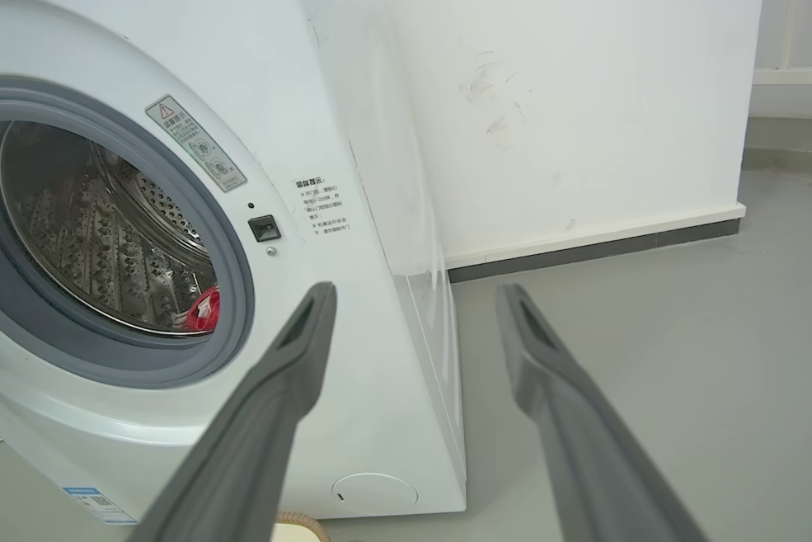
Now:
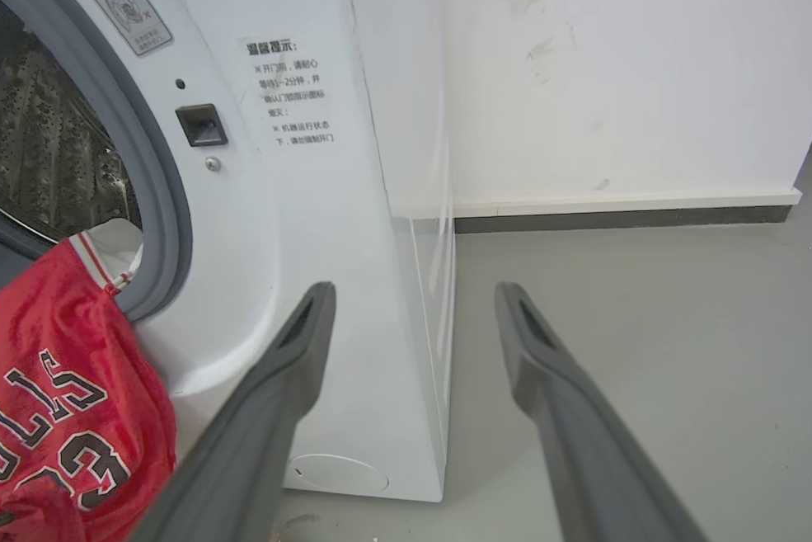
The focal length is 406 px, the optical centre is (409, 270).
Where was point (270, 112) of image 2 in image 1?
[310, 217]
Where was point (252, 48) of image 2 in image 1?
[299, 183]
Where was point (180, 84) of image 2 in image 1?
[250, 205]
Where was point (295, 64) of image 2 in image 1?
[324, 189]
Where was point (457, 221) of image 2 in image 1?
[450, 272]
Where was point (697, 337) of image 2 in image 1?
[671, 343]
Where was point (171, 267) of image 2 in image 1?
[238, 327]
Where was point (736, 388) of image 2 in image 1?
[710, 381]
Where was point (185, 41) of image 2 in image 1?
[255, 181]
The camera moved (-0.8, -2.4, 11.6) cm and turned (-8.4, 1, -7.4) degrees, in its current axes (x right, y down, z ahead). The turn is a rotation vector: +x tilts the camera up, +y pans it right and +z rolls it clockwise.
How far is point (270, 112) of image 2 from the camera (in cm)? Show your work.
In image 1: (310, 217)
Lens distortion: small
Without the rotation = (310, 217) rotated by (8.4, -1, 7.4) degrees = (311, 141)
Parallax in x = 311 - 270 = 41 px
Pixels from centre = 311 - 409 = -98 px
Depth = (focal length * move right - pixels from centre * move ahead) / parallax = (406 * (-0.8) - (-98) * 11.6) / 41 = (-324.8 - (-1136.8)) / 41 = 812 / 41 = 19.8 cm
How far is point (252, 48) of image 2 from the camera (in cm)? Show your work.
In image 1: (299, 183)
Lens distortion: small
Without the rotation = (299, 183) rotated by (8.4, -1, 7.4) degrees = (303, 103)
Parallax in y = 103 - 48 = 55 px
Pixels from centre = 103 - 270 = -167 px
Depth = (focal length * move down - pixels from centre * move ahead) / parallax = (406 * (-2.4) - (-167) * 11.6) / 55 = (-974.4 - (-1937.2)) / 55 = 962.8 / 55 = 17.5 cm
